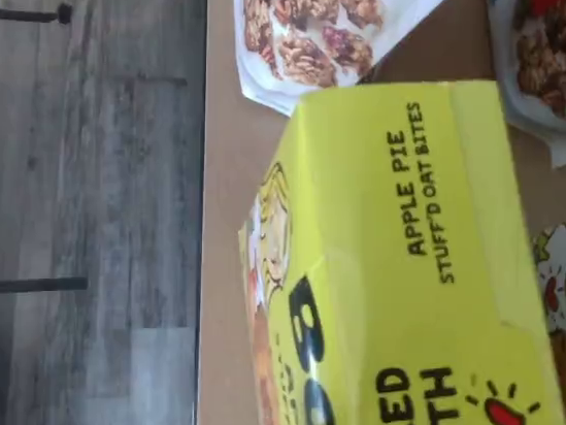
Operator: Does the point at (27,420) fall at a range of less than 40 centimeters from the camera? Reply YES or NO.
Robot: NO.
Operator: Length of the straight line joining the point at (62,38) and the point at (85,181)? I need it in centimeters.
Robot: 25.6 centimeters.
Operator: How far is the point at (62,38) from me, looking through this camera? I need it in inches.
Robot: 41.8 inches.
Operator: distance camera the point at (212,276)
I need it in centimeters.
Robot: 27.7 centimeters.
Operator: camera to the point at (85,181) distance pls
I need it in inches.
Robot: 39.5 inches.
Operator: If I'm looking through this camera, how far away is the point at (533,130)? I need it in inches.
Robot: 12.1 inches.
